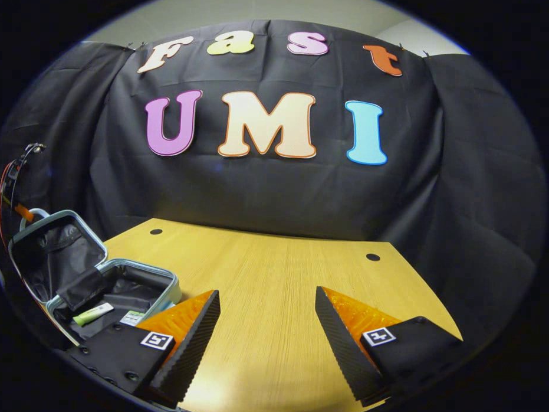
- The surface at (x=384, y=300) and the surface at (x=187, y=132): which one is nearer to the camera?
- The surface at (x=384, y=300).
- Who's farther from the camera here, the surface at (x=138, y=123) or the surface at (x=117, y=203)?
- The surface at (x=117, y=203).
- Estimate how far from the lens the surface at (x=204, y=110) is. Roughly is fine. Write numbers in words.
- Sixty-two centimetres.
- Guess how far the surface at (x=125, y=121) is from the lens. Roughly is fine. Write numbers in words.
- Sixty-two centimetres.
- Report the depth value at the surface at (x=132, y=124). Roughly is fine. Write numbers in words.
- Sixty-two centimetres.
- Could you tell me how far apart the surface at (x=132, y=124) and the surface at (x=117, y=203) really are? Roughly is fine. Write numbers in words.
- Forty-seven centimetres.
